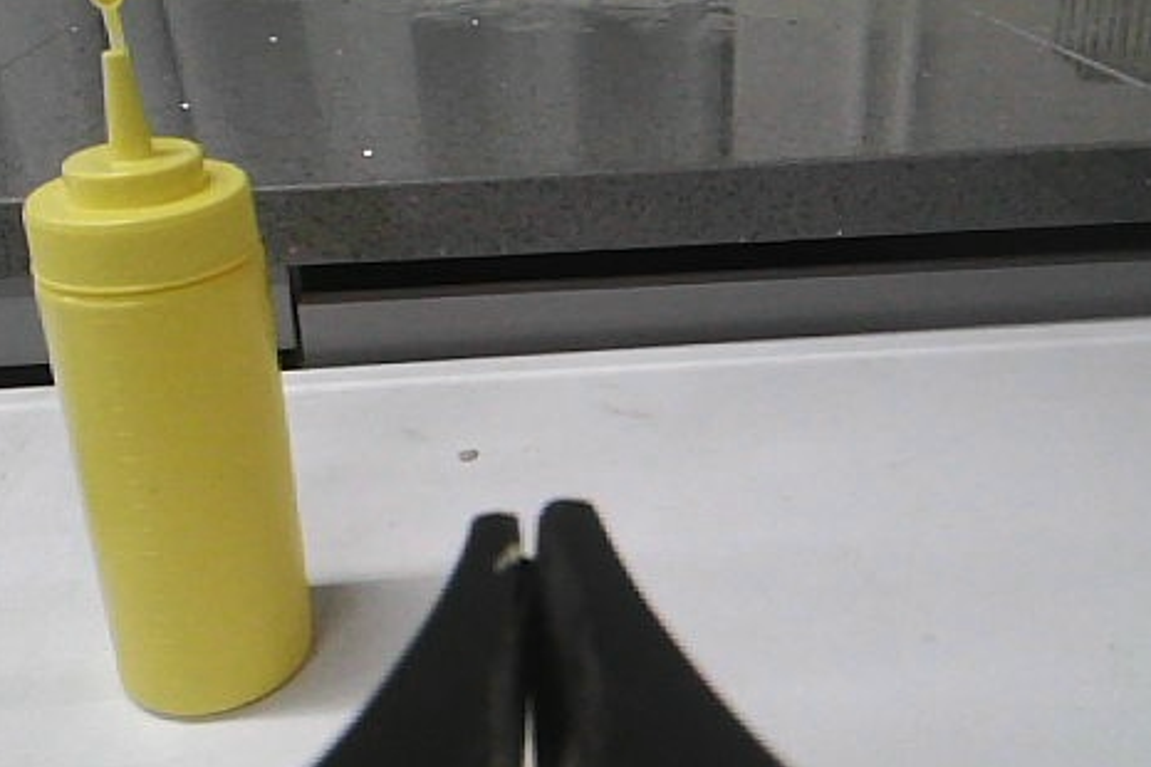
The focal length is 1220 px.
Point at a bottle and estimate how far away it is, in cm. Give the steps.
Location: (174, 419)
Edge pixels: (54, 369), (274, 322)
Size in pixels = sqrt((274 - 54)**2 + (369 - 322)**2) = 225 px
Actual size ~ 6.2 cm
Distance from the camera = focal length * actual size / size in pixels = 1220 * 6.2 / 225 = 33.6 cm
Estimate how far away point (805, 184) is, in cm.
57.9
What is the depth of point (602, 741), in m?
0.07
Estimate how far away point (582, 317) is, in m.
0.61
